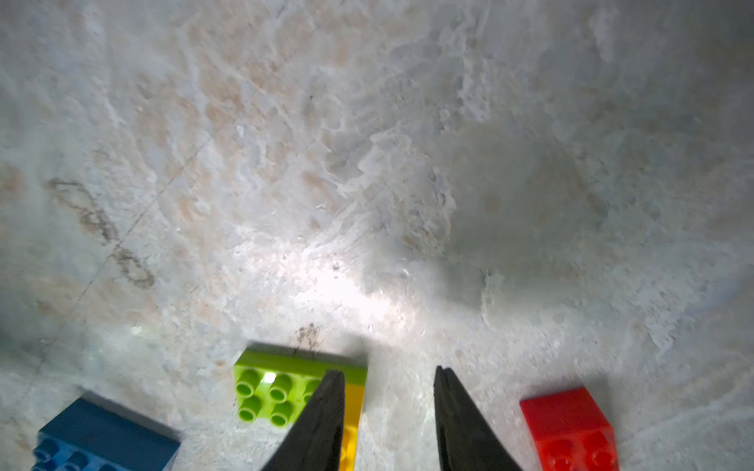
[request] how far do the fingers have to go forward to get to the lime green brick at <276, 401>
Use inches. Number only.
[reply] 0.6
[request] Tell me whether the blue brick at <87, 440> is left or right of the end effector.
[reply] left
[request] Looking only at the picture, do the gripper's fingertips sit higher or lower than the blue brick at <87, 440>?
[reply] Higher
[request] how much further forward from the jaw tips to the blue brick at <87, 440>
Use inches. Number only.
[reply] 0.7
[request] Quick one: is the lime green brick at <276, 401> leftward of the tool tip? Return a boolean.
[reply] True
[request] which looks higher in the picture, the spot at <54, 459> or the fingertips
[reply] The fingertips
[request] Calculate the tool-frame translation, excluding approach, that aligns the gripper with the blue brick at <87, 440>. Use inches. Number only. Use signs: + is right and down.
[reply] -6.3, 2.8
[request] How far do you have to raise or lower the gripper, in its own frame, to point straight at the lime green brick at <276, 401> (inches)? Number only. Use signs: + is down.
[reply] 1.3
